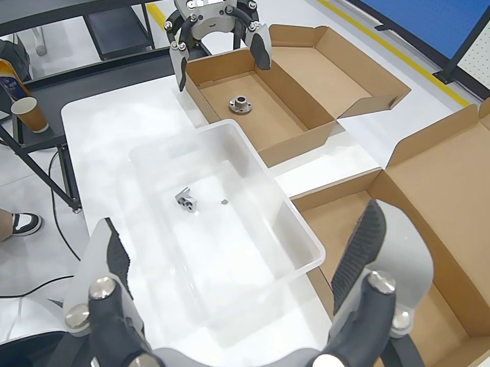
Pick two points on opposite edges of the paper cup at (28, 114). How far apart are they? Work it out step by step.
True size: about 11.6 cm
Edges: (19, 99), (39, 133)
Apparent size = sqrt((39 - 19)^2 + (133 - 99)^2) = 39 px
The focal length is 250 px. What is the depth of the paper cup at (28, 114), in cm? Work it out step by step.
Depth = focal length * true size / apparent size = 250 * 11.6 / 39 = 74.4 cm
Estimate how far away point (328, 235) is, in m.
0.44
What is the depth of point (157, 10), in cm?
206.9
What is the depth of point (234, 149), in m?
0.47
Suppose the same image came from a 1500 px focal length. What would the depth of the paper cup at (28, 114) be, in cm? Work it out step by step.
Depth = focal length * true size / apparent size = 1500 * 11.6 / 39 = 446.2 cm
